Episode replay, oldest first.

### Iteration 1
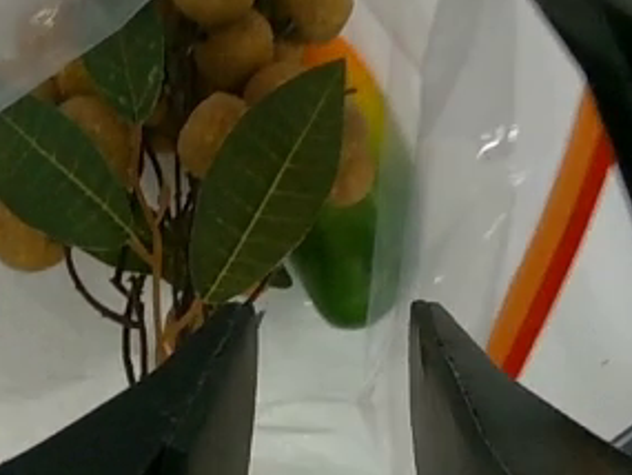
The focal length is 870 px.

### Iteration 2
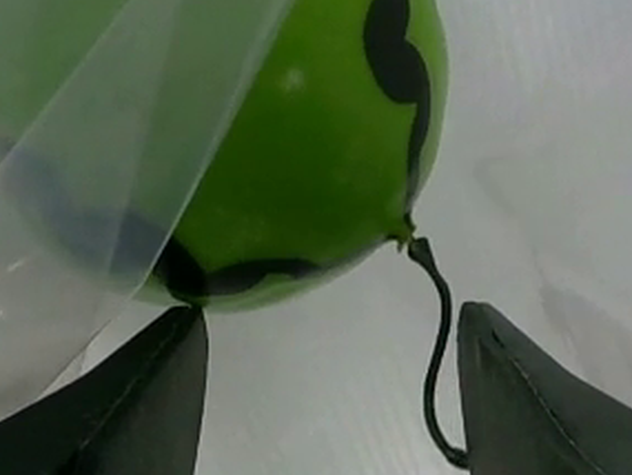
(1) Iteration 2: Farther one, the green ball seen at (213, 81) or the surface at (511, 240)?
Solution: The surface at (511, 240).

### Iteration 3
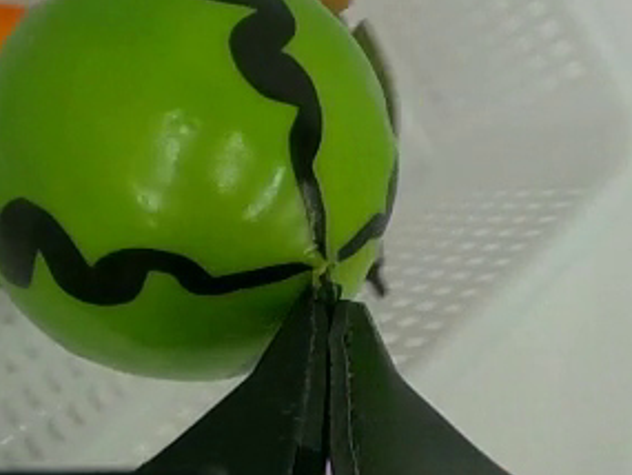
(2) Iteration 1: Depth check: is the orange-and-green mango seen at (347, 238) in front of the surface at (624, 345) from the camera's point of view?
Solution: Yes.
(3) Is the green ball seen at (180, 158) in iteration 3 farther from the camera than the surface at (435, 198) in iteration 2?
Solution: No.
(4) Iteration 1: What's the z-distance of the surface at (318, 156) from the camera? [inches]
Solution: ~9.5 inches.
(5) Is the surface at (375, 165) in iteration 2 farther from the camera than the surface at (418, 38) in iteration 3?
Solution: No.
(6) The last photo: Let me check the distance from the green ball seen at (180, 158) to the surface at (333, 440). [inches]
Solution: ~2.2 inches.
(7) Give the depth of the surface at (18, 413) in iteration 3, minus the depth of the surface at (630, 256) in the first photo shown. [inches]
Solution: -5.9 inches.
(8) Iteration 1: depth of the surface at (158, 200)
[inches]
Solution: ~9.5 inches.
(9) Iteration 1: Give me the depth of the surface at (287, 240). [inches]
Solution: ~9.3 inches.
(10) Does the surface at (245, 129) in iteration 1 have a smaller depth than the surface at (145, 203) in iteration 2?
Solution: No.
